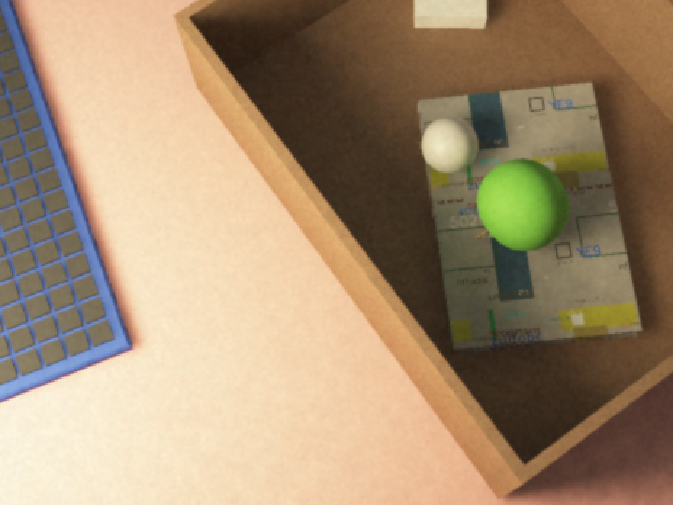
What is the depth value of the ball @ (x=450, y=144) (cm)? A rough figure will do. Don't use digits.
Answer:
seventy-eight centimetres
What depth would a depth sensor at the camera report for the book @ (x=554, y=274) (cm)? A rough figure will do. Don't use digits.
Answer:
eighty centimetres
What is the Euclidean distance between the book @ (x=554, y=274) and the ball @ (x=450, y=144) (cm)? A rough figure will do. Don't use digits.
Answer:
twelve centimetres
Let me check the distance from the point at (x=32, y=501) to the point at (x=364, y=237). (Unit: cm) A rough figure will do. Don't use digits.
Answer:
thirty-one centimetres
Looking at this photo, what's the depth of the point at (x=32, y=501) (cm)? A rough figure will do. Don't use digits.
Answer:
seventy-eight centimetres
